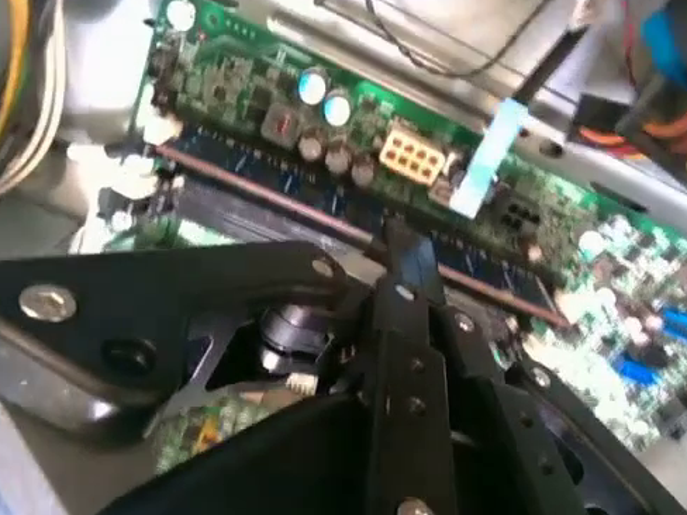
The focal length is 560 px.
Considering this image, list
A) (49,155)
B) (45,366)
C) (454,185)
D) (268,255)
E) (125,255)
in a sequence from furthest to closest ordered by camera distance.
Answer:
(49,155) > (454,185) > (268,255) > (125,255) > (45,366)

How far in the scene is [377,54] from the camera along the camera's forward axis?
17.7cm

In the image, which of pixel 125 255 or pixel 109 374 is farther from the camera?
pixel 125 255

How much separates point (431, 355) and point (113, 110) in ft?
0.484

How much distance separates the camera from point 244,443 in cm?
7.2

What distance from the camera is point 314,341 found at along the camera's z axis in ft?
0.354

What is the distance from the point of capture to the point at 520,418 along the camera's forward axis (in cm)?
8.7

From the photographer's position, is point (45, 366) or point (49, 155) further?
point (49, 155)

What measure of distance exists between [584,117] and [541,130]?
0.021m

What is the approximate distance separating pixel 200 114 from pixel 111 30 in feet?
0.128

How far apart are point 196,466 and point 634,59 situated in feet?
0.593

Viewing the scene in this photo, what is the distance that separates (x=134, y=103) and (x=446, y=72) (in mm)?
101

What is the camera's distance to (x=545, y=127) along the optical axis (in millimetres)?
185

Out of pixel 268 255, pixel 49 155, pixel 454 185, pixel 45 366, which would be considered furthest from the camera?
pixel 49 155

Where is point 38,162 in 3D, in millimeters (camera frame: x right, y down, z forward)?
(-99, -31, 188)

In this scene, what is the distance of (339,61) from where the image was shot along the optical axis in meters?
0.178

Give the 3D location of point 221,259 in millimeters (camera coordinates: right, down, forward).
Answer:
(-21, 0, 99)

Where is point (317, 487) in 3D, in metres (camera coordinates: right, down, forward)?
(-0.003, 0.029, 0.070)

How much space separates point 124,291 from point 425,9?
13.7 cm

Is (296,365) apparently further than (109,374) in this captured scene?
Yes

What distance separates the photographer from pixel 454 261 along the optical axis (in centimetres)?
17.5

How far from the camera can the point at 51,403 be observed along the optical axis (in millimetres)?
66

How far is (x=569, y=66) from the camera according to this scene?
18.0 cm
